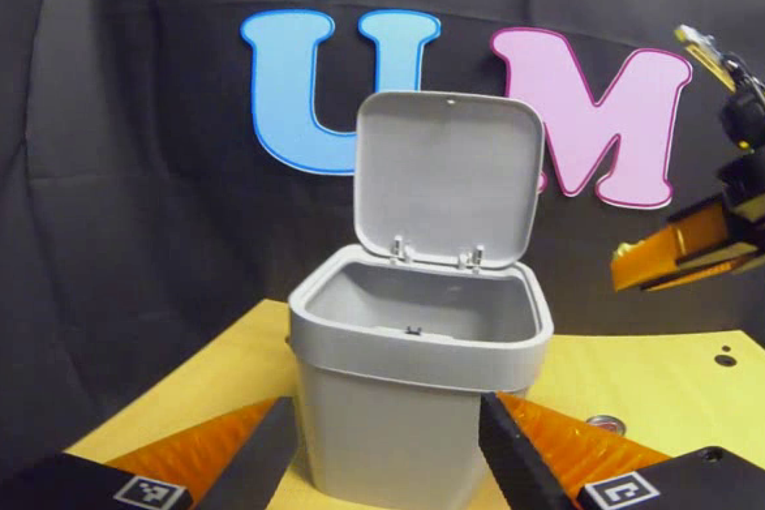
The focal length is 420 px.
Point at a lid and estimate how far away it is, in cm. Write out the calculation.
Position in the image: (448, 145)
Edges: (355, 168), (537, 188)
Apparent span = √((537 − 355)² + (188 − 168)²) = 183 px
Actual span ≈ 19.5 cm
Distance = focal length × actual span ÷ apparent span = 420 × 19.5 ÷ 183 = 44.8 cm
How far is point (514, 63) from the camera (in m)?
0.603
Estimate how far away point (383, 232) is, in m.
0.468
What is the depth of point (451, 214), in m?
0.446
